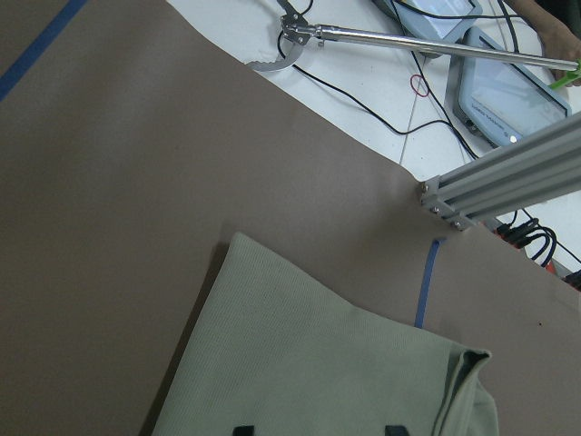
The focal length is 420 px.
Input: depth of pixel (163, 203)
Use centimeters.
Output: 32.4 cm
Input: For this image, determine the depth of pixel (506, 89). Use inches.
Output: 30.8 in
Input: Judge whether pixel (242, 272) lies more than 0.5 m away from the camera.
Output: no
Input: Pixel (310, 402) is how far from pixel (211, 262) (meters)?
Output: 0.137 m
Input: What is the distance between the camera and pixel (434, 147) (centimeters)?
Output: 67.5 cm
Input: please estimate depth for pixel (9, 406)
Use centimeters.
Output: 24.4 cm
